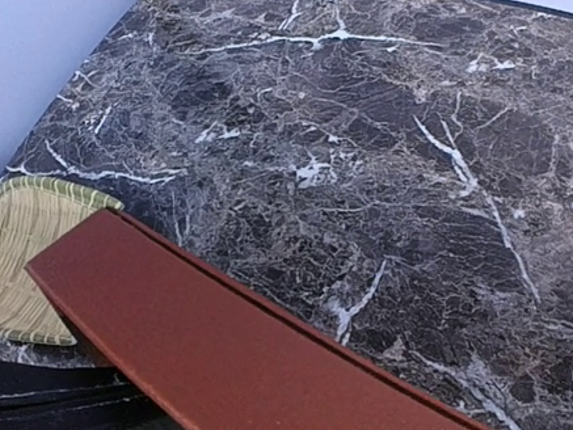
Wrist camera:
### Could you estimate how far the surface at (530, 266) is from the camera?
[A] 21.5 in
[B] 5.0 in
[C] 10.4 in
C

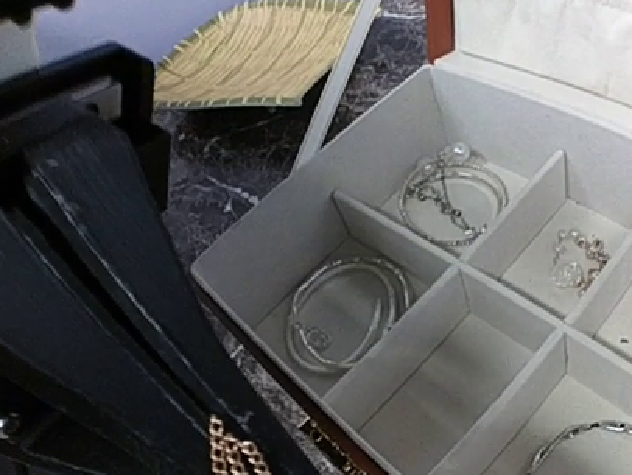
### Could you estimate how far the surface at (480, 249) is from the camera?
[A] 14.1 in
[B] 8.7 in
B

